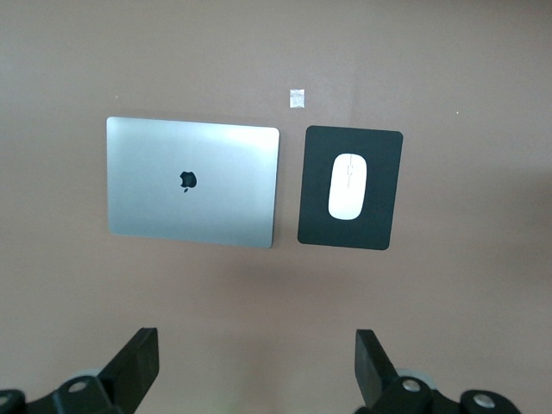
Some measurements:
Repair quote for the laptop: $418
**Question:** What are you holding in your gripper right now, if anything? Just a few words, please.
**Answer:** Nothing, it's empty

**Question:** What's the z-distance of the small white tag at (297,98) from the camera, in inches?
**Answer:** 22.0 inches

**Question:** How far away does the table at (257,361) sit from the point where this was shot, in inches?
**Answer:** 25.8 inches

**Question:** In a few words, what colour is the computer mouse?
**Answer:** White

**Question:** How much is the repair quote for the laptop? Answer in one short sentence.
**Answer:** The repair quote is $418.

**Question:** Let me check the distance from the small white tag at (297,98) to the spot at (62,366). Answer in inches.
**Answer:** 28.1 inches

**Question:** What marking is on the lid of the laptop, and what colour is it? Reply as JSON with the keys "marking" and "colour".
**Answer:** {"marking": "apple logo", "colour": "black"}

